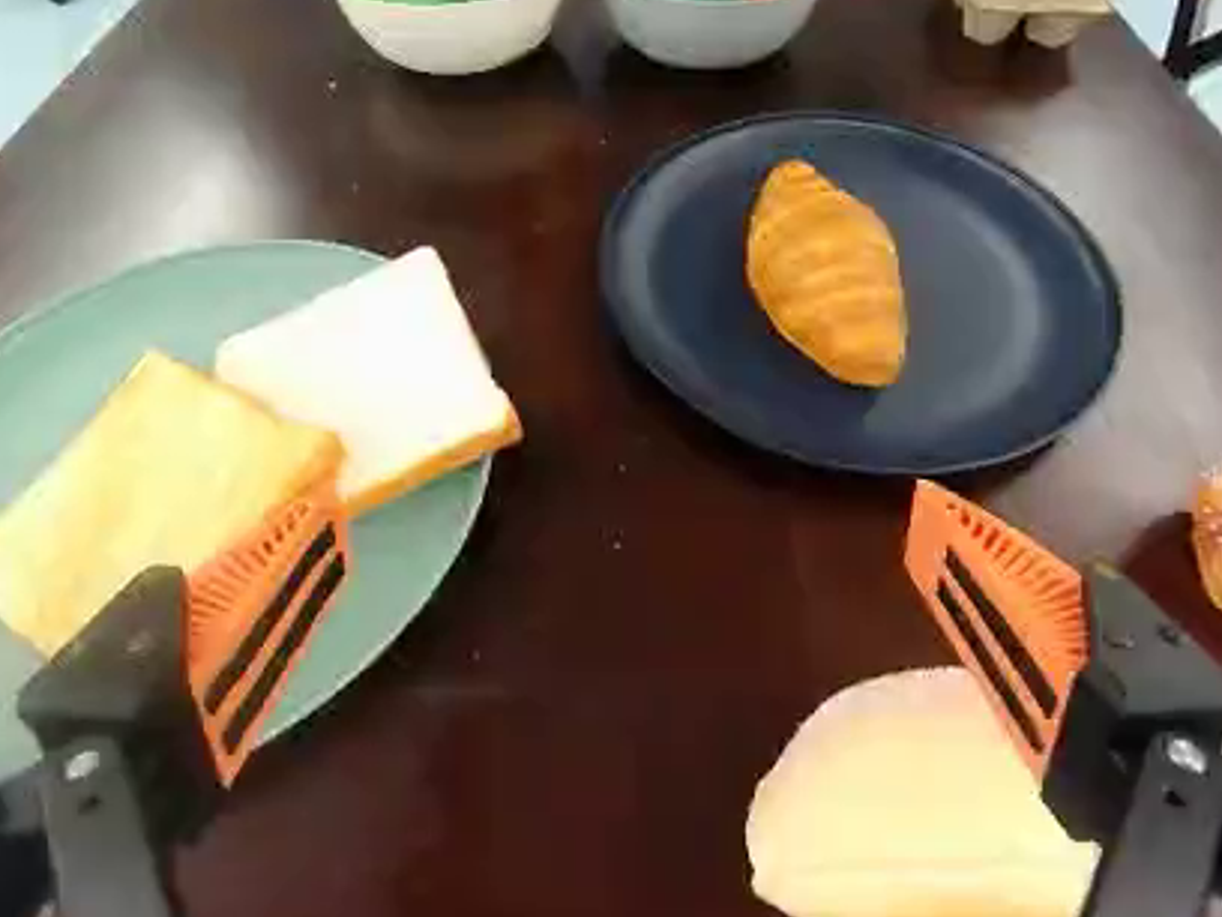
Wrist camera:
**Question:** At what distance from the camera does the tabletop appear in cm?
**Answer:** About 22.6 cm.

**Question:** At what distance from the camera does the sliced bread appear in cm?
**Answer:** About 30.2 cm.

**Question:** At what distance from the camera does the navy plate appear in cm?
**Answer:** About 34.8 cm.

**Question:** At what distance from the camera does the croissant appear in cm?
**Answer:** About 32.3 cm.

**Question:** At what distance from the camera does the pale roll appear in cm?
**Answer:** About 17.2 cm.

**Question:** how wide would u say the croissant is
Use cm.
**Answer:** About 9.9 cm.

